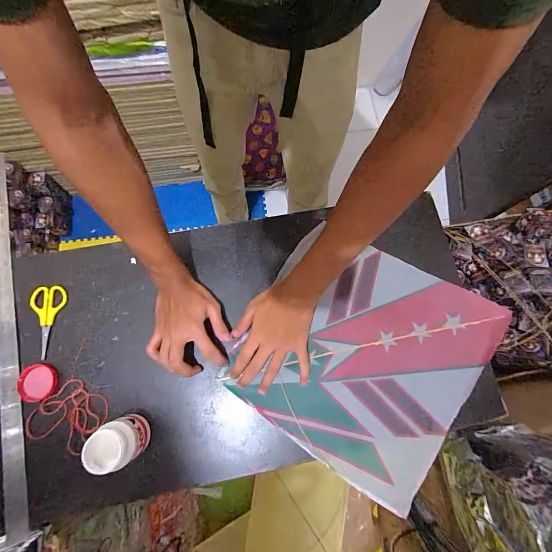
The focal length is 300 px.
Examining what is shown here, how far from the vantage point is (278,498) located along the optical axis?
1050mm

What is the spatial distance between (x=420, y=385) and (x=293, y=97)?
1.700 feet

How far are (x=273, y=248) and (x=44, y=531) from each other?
0.547 meters

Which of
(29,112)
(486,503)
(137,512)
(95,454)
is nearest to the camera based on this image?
(29,112)

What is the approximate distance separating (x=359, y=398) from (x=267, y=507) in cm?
81.9

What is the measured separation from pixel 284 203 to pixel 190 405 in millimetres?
1004

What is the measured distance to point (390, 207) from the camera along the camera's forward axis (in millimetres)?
325

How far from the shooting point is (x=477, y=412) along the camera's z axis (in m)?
0.522

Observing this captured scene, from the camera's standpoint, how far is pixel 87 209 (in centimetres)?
124.9

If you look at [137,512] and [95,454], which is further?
[137,512]

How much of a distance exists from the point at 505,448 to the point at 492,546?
0.125 metres

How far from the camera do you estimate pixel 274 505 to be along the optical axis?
1.037 metres

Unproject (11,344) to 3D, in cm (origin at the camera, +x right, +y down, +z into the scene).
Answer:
(-41.4, 10.7, 48.5)

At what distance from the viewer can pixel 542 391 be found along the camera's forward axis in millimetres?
719

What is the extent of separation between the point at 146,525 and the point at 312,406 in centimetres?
50.4

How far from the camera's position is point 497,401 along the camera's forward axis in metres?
0.499

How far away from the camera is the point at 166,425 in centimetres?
46.9

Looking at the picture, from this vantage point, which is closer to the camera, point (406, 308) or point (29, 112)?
point (29, 112)

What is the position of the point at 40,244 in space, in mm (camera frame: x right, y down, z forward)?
(-869, -118, 1131)

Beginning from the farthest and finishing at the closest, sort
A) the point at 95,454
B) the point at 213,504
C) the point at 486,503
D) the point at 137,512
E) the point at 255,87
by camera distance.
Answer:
the point at 213,504 > the point at 137,512 > the point at 255,87 > the point at 486,503 > the point at 95,454

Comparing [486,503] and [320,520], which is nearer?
[486,503]

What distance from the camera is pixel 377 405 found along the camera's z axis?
1.536 feet

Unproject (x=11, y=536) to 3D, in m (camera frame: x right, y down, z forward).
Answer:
(-0.362, 0.357, 0.428)
